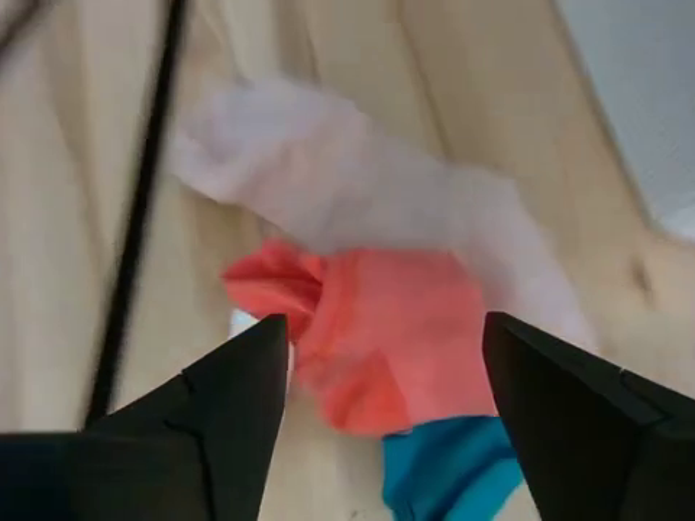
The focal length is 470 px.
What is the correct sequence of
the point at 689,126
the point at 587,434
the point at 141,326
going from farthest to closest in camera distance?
the point at 141,326, the point at 689,126, the point at 587,434

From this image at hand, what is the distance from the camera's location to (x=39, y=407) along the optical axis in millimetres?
226

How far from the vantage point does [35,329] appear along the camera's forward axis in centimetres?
23.6

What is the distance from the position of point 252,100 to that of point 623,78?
18.9cm

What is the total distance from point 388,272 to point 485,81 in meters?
0.127

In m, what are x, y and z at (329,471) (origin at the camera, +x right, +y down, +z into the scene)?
(-0.008, 0.095, 0.213)

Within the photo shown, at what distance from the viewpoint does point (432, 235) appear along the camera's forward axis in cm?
23.9

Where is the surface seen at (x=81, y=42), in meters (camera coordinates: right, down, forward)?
(-0.158, -0.129, 0.279)

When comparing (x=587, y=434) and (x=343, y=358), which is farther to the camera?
(x=343, y=358)

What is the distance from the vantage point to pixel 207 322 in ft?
0.765

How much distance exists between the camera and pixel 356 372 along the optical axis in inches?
8.14

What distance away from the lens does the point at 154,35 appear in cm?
27.7

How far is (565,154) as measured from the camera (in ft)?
0.807

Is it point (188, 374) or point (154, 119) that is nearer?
point (188, 374)

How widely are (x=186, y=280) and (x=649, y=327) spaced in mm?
227

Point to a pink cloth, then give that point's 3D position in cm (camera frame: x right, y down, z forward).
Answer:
(397, 348), at (2.2, 3.9, 20.9)

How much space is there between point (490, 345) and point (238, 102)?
0.699 ft

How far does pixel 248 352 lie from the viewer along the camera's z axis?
0.269 ft
